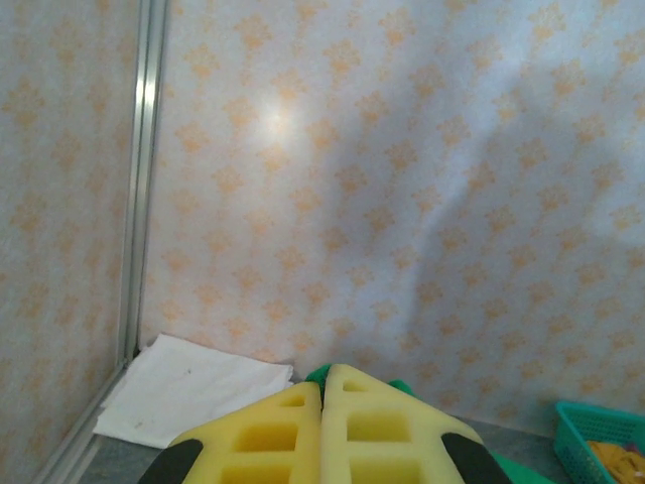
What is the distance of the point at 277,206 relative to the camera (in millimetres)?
726

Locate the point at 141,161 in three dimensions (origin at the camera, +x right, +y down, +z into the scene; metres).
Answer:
(-0.298, -0.137, 0.668)

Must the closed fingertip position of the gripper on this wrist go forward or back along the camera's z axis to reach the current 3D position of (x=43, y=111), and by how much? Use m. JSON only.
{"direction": "forward", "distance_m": 0.328}

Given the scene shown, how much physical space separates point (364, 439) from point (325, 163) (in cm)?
64.3

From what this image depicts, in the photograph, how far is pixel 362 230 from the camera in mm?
741

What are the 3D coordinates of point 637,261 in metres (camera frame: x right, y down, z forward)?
(0.608, 0.035, 0.747)

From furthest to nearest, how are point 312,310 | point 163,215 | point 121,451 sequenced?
1. point 312,310
2. point 163,215
3. point 121,451

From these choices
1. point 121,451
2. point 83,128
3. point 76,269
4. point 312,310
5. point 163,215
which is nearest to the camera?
point 83,128

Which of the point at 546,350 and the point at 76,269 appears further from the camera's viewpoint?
the point at 546,350

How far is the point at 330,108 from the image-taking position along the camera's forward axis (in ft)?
2.145

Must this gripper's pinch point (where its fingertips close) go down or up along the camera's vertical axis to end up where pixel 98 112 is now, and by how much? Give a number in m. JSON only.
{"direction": "up", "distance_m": 0.210}

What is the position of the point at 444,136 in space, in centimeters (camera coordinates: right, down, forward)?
(21.5, -18.0, 66.7)

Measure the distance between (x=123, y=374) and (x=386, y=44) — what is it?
0.790 metres

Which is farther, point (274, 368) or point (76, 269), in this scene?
point (274, 368)

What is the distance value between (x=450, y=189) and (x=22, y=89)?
0.618 meters

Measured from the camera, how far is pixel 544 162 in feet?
2.227

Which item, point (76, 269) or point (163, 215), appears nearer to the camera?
point (76, 269)

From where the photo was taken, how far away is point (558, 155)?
67.3 centimetres

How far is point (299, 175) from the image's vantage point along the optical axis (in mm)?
702

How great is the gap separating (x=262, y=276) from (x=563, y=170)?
1.903ft

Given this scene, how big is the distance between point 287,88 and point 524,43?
0.375 meters

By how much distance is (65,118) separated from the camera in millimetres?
459

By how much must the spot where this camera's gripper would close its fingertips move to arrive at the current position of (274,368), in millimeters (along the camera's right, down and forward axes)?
(-93, 233, 751)

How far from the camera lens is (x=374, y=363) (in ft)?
2.832

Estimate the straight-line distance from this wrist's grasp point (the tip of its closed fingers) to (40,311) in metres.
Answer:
0.556

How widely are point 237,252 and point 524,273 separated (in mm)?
559

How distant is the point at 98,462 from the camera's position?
2.008ft
